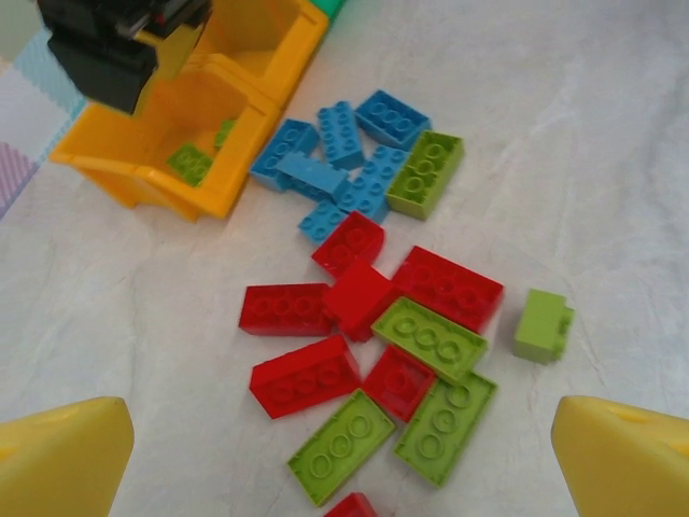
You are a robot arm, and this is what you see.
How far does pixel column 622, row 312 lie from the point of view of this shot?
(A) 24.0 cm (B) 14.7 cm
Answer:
A
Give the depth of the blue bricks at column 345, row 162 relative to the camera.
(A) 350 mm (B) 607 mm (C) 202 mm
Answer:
A
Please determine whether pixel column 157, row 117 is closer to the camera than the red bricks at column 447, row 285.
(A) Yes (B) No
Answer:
B
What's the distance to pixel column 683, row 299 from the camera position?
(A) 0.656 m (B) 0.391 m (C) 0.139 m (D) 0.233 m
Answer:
D
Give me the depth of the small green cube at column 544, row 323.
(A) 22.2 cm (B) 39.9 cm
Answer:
A
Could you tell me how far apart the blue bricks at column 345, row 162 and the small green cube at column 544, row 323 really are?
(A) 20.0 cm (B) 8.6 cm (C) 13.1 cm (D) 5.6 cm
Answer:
A
